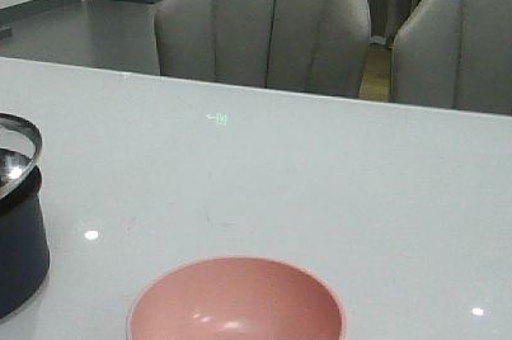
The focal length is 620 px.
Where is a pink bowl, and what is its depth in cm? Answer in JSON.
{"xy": [248, 305], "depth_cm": 43.8}
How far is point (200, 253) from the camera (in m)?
0.551
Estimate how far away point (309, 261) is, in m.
0.538
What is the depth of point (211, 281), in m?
0.434
